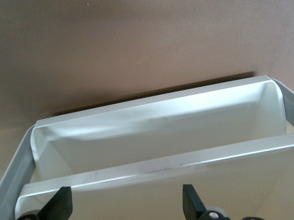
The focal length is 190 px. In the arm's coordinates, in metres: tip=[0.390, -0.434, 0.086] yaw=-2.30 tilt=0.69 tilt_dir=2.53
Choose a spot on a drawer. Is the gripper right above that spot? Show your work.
Drawer: at (158, 141)
Going straight down, the gripper lands at: (128, 189)
Error right in the picture ≈ 0.040 m
Error up in the picture ≈ -0.024 m (as if seen from straight overhead; perspective puts the point's pixel above the landing spot)
Picture right, in the arm's axes = (cos(yaw), sin(yaw)) = (cos(-2.30), sin(-2.30)) = (-0.666, -0.746)
Picture up, in the arm's axes = (-sin(yaw), cos(yaw)) = (0.746, -0.666)
Move = error right × picture right + error up × picture up = 0.040 × (-0.666, -0.746) + (-0.024) × (0.746, -0.666) = (-0.045, -0.014) m
Goal = tip + move = (0.390, -0.434) + (-0.045, -0.014) = (0.345, -0.448) m
Length of the move = √((-0.045)² + (-0.014)²) = 0.047 m
Lined up (within 0.02 m)? 0.047 ≥ 0.02, so no
